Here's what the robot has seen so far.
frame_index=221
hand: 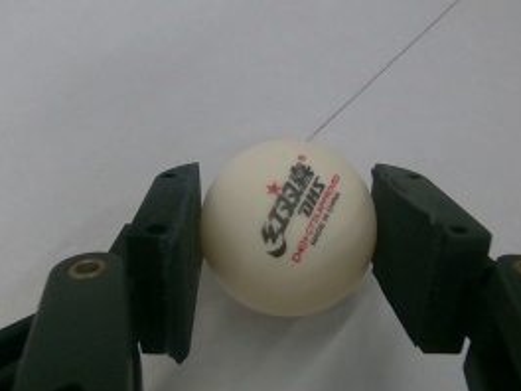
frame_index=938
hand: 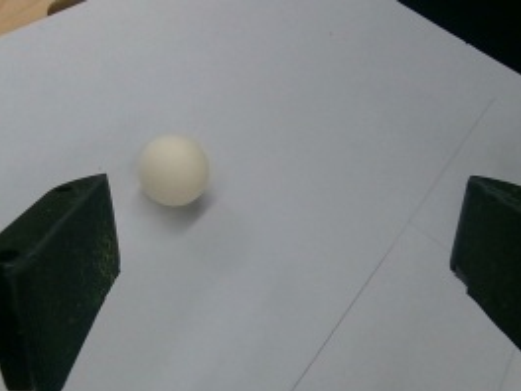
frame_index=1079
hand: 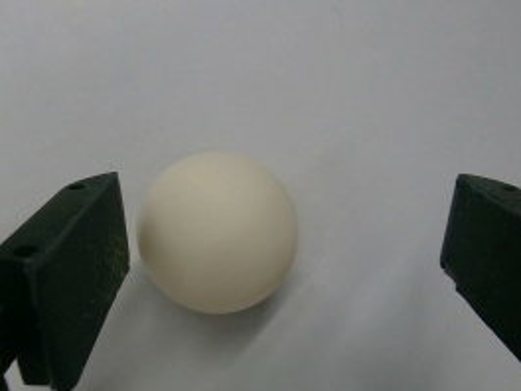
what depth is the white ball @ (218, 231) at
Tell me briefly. About 9.1 centimeters.
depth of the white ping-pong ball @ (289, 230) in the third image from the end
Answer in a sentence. It's roughly 9.0 centimeters from the lens.
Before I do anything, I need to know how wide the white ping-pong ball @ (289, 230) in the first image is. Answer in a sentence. I'd estimate 3.9 centimeters.
